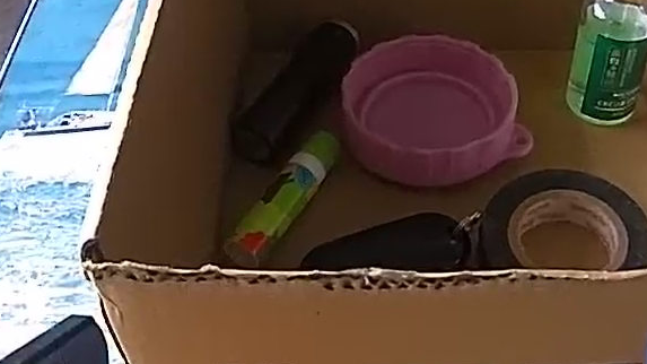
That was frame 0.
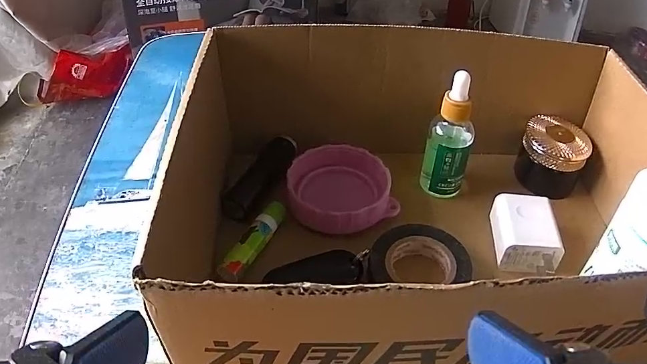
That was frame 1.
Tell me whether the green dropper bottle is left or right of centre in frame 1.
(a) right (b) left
a
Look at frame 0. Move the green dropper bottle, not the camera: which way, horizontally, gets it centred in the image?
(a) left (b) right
a
